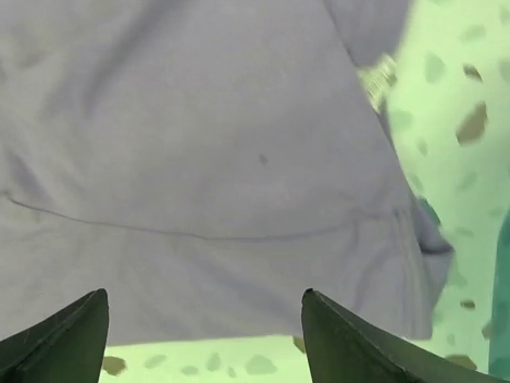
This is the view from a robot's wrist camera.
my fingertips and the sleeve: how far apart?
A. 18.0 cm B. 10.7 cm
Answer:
A
